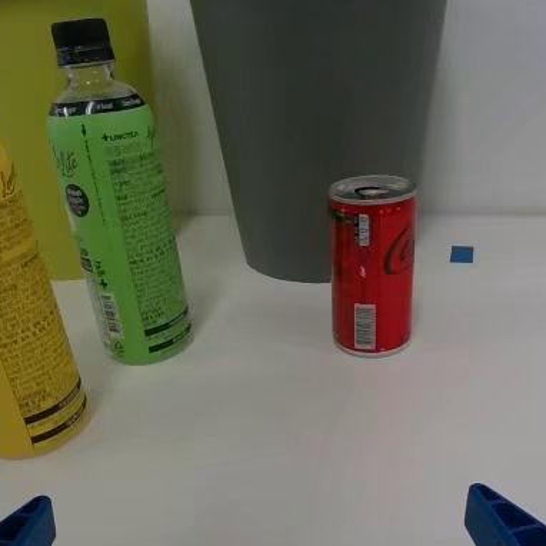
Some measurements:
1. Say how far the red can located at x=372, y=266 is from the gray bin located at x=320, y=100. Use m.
0.14
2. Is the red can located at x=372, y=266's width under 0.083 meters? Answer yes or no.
Yes.
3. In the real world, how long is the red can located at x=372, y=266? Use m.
0.11
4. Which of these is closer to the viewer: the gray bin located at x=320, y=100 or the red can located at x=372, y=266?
red can
